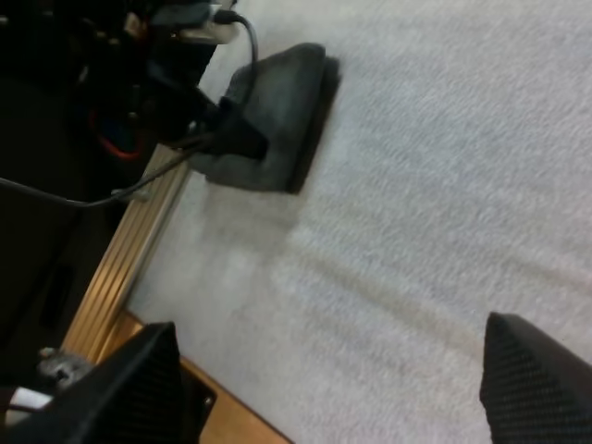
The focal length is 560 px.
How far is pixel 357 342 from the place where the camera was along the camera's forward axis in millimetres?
453

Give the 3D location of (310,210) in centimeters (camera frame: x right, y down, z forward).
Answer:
(0.7, -1.9, 52.3)

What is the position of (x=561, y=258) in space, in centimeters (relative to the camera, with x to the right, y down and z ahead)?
(16.7, 1.8, 36.8)

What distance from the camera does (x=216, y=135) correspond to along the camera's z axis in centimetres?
49.4

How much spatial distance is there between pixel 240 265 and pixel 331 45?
0.794 feet

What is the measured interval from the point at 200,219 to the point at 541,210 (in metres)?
0.374

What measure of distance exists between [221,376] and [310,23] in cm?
37.7

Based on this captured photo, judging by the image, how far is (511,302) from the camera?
0.381 meters

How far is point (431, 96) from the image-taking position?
1.552ft

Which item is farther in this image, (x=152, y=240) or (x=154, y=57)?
(x=152, y=240)

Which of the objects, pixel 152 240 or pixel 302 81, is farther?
pixel 152 240

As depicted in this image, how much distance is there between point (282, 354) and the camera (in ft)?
1.648

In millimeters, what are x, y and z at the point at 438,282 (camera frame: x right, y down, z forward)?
(101, 39, 419)

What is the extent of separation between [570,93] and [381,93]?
0.163m

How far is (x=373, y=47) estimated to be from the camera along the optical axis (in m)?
0.535

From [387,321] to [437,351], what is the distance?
49mm

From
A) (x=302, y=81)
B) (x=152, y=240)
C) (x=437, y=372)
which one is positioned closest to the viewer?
(x=437, y=372)

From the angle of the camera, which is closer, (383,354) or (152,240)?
(383,354)

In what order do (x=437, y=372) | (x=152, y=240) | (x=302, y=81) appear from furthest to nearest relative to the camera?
(x=152, y=240), (x=302, y=81), (x=437, y=372)

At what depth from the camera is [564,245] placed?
36.9cm

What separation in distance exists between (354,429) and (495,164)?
226 millimetres

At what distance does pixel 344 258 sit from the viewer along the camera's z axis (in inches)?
19.01

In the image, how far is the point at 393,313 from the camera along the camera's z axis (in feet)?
1.436
